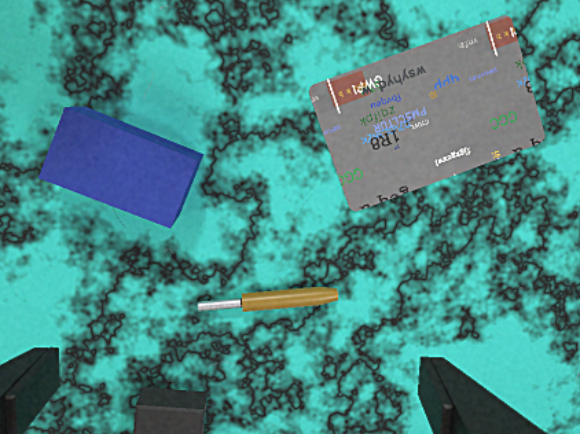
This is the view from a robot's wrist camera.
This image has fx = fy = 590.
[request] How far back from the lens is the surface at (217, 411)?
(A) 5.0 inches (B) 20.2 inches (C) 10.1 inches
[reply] (C) 10.1 inches
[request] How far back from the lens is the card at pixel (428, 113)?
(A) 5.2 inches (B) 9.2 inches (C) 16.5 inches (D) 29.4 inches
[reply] (B) 9.2 inches
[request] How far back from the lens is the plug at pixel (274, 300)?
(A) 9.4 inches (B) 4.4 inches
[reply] (A) 9.4 inches
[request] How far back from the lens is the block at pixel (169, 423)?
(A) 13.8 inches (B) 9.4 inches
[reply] (B) 9.4 inches
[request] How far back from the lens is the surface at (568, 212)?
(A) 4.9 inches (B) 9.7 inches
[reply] (B) 9.7 inches
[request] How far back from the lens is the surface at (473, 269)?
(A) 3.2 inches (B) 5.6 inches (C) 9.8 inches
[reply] (C) 9.8 inches
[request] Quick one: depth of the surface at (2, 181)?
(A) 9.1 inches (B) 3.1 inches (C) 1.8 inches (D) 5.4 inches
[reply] (A) 9.1 inches
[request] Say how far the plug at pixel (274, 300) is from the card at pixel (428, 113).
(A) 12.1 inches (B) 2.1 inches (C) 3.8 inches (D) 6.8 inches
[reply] (C) 3.8 inches
